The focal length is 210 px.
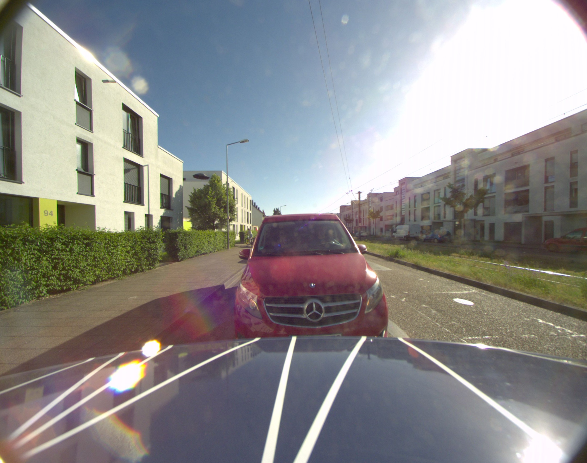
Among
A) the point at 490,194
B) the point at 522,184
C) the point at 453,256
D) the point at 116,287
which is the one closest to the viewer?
the point at 116,287

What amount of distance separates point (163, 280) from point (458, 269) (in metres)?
10.7

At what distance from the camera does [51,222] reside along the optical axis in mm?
7549

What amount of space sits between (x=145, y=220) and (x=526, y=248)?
2923cm

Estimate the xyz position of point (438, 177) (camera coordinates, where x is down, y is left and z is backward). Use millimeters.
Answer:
(-10505, -27058, -38736)

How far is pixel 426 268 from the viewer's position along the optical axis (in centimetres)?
756

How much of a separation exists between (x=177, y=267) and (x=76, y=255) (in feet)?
13.2

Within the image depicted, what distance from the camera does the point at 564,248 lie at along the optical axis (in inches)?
533

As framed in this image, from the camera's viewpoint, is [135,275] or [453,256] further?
[453,256]

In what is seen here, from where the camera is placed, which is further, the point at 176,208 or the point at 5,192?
the point at 176,208

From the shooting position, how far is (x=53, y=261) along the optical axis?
4479mm

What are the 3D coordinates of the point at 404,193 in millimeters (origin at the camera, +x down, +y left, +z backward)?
(-8974, -24745, -46404)

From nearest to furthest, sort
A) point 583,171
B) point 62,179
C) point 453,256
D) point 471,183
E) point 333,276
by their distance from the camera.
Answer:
point 333,276, point 62,179, point 453,256, point 583,171, point 471,183

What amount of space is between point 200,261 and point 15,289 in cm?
691

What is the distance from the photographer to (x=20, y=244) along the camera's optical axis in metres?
3.89

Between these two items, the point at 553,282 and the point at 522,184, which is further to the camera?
the point at 522,184

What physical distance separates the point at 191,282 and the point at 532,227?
29.3m

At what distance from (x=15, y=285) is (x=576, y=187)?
112ft

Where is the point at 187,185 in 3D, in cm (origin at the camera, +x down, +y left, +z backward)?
(-531, 1190, -2289)

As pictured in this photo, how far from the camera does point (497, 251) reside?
1507cm

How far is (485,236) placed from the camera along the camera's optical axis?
2695cm

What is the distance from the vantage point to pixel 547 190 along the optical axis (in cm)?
2055

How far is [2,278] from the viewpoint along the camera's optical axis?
3.72 m
